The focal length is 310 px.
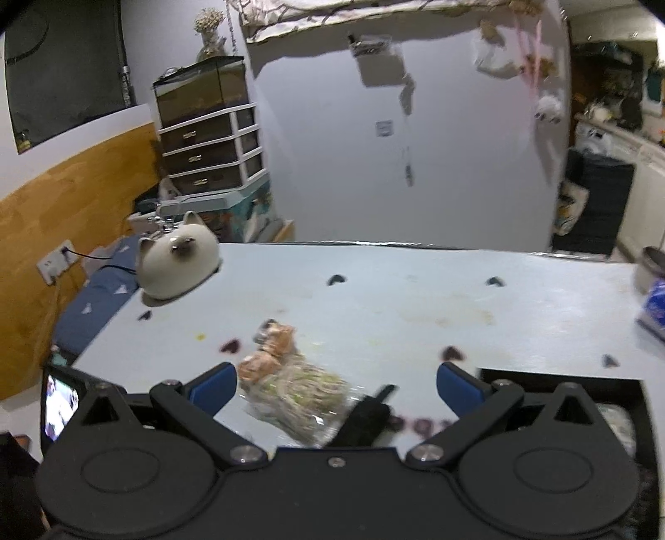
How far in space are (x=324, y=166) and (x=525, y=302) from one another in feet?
3.022

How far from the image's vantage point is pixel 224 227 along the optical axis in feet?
3.233

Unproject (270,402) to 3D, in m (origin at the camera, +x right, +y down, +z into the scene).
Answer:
(-0.071, 0.117, 0.297)

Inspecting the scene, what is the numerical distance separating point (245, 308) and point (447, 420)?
337 mm

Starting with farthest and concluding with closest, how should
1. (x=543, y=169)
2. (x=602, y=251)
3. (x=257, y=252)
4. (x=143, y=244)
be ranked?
1. (x=602, y=251)
2. (x=543, y=169)
3. (x=257, y=252)
4. (x=143, y=244)

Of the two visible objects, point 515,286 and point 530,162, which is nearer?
point 515,286

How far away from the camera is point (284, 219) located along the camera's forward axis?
1285mm

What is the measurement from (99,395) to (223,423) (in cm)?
27.9

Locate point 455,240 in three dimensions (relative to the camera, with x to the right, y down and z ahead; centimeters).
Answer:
(45.4, -18.7, 114.4)

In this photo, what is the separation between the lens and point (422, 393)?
0.317 metres

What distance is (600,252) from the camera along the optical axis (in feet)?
3.320

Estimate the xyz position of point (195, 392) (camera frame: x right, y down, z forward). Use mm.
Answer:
(-49, 36, 94)

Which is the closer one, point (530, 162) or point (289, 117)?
point (530, 162)

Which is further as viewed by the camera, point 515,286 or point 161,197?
point 161,197

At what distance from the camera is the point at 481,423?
65 mm

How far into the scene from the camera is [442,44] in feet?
2.371

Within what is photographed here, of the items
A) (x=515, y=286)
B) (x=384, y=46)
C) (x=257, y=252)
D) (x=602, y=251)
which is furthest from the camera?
(x=602, y=251)

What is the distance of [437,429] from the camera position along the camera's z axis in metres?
0.279

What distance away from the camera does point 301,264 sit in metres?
0.552

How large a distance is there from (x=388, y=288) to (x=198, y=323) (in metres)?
0.305

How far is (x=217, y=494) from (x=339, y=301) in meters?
0.419

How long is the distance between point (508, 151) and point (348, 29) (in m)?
0.687

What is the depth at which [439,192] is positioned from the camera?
1055 millimetres
